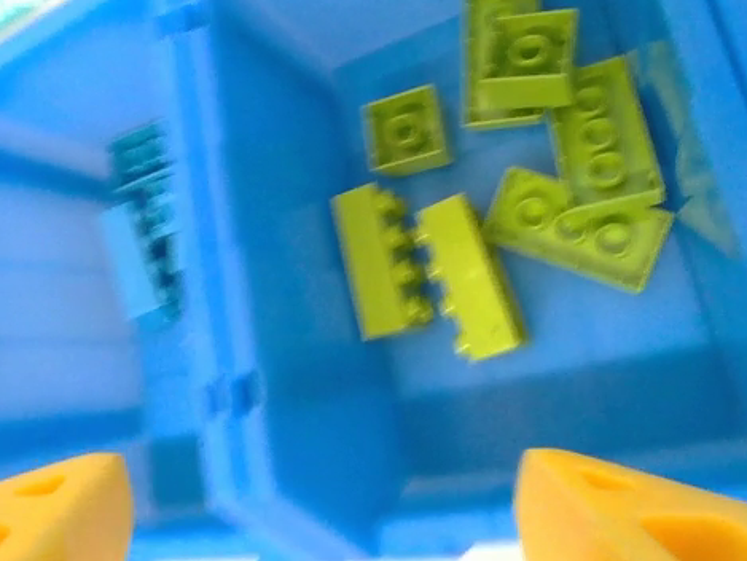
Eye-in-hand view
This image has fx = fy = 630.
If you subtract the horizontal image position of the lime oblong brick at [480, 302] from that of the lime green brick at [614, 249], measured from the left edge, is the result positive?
Yes.
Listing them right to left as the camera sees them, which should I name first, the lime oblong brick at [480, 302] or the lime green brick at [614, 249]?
The lime green brick.
